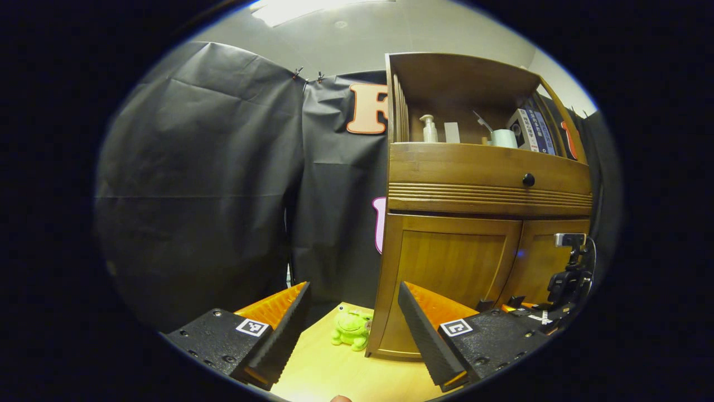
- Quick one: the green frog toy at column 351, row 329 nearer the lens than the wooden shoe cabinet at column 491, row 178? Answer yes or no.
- no
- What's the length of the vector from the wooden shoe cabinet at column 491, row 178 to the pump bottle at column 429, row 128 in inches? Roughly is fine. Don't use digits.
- thirteen inches
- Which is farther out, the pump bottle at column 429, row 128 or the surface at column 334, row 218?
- the surface at column 334, row 218
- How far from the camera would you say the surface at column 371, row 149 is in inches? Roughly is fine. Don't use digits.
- twenty-seven inches
